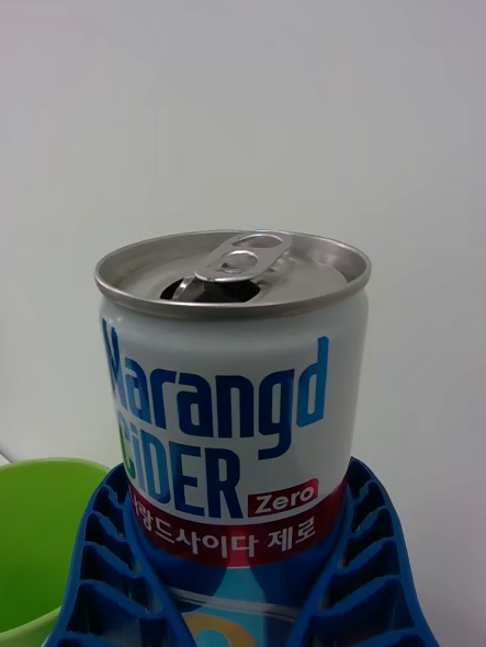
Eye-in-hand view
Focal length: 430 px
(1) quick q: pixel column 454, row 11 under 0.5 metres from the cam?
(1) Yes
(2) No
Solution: 1
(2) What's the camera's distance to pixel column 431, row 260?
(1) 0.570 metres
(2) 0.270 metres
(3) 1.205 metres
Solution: 2
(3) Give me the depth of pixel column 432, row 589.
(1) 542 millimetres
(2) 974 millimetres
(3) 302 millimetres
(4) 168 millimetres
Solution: 3
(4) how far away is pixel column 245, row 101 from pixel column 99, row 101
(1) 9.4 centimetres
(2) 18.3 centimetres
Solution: 2
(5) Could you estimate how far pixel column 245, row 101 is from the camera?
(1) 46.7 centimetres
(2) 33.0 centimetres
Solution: 2
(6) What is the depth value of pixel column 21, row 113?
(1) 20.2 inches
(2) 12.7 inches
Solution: 1
